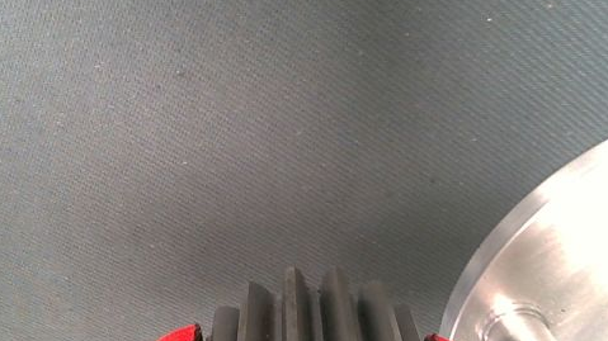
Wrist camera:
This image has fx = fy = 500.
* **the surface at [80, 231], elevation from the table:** 0 millimeters
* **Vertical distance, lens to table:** 102 millimeters
